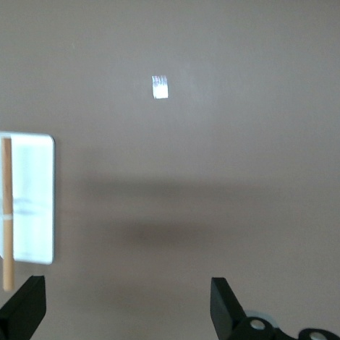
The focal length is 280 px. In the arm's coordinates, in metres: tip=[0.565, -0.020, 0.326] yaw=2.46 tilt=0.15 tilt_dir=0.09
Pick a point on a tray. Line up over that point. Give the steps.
Tray: at (32, 217)
Where the gripper would land: (161, 176)
Error right in the image ~ -0.240 m
Error up in the image ~ -0.075 m
Image right, in the arm's axes = (cos(yaw), sin(yaw)) = (cos(2.46), sin(2.46)) = (-0.777, 0.630)
Image up, in the arm's axes = (-sin(yaw), cos(yaw)) = (-0.630, -0.777)
Move = error right * image right + error up * image up = -0.240 * (-0.777, 0.630) + (-0.075) * (-0.630, -0.777) = (0.234, -0.093) m
Target = tip + move = (0.565, -0.020) + (0.234, -0.093) = (0.799, -0.113) m
Length of the move = sqrt(0.234**2 + (-0.093)**2) = 0.252 m
Lined up to begin with (within 0.02 m)? 0.252 >= 0.02, so no
